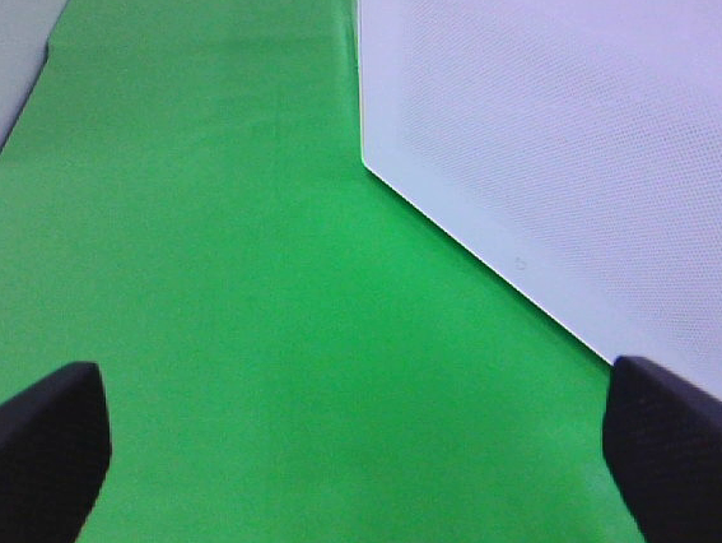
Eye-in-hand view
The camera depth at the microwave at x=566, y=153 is 34.5 cm.
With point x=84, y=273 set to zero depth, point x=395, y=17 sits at -8.1 cm.
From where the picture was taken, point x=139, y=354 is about 43.8 cm away.
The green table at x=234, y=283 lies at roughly 47.4 cm from the camera.
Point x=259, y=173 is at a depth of 54.9 cm.
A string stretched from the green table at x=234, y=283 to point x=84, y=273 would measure 11.7 cm.
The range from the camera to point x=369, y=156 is 52.4 cm.
